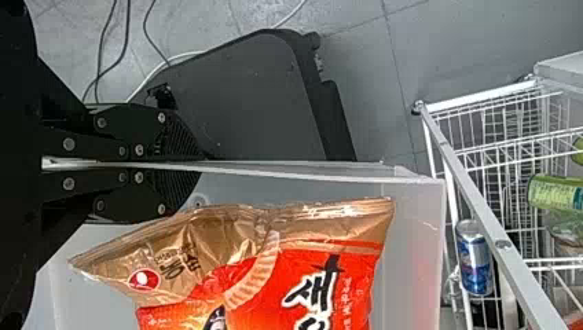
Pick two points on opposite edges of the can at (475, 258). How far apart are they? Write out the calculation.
True size ≈ 14.5 cm
Edge pixels: (470, 219), (480, 296)
Size in pixels = √((480 - 470)² + (296 - 219)²) = 78 px
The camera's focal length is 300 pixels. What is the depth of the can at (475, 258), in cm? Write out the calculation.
Depth = focal length · true size / size in pixels = 300 · 14.5 / 78 = 55.8 cm
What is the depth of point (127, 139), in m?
0.135
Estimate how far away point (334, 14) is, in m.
0.815
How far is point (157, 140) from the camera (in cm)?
15.0
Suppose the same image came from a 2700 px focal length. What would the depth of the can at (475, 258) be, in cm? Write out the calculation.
Depth = focal length · true size / size in pixels = 2700 · 14.5 / 78 = 501.9 cm
